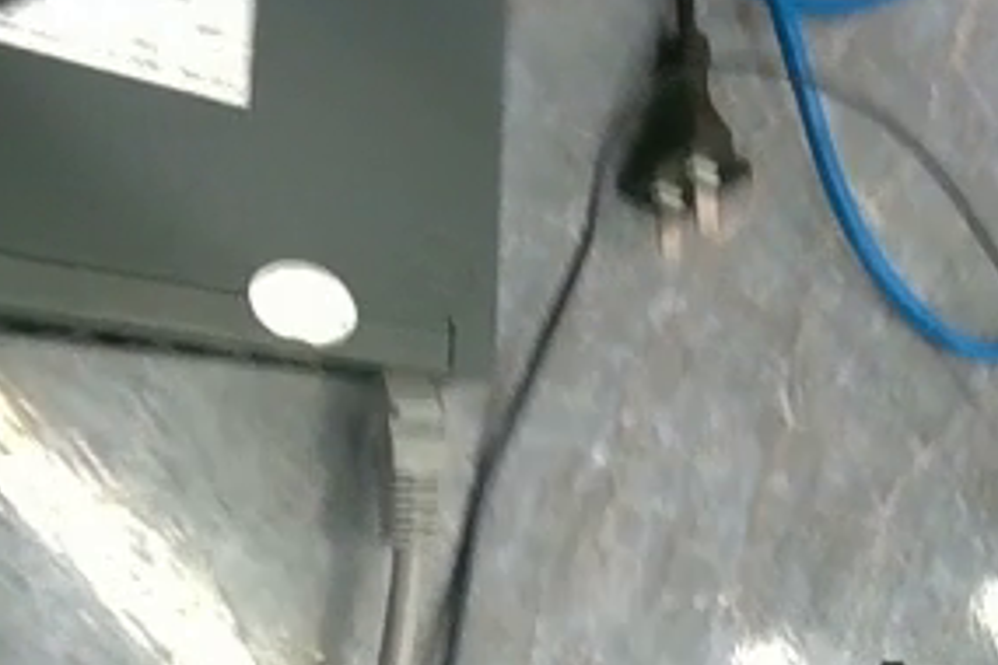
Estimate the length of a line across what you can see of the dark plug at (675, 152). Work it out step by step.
Actual size ≈ 3.7 cm
Opposite edges: (651, 86), (705, 234)
Apparent size = sqrt((705 - 651)^2 + (234 - 86)^2) = 158 px
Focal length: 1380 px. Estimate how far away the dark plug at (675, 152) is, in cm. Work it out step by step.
Distance from the camera = focal length * actual size / apparent size = 1380 * 3.7 / 158 = 32.3 cm
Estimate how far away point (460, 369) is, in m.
0.27
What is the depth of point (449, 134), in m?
0.26
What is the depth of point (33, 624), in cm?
23.8
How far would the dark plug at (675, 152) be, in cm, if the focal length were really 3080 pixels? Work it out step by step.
Distance from the camera = focal length * actual size / apparent size = 3080 * 3.7 / 158 = 72.1 cm
